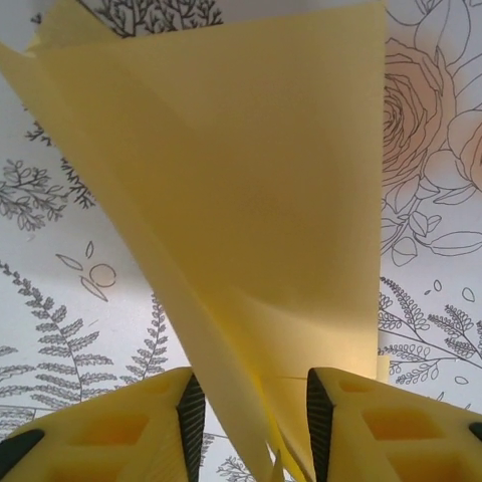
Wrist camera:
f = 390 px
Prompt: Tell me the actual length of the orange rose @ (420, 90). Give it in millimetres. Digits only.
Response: 33

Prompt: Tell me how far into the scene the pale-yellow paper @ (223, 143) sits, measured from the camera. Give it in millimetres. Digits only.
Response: 103

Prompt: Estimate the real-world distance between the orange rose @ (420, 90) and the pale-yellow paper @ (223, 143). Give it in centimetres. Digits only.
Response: 5.6

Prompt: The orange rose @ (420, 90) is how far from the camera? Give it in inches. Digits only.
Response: 4.2

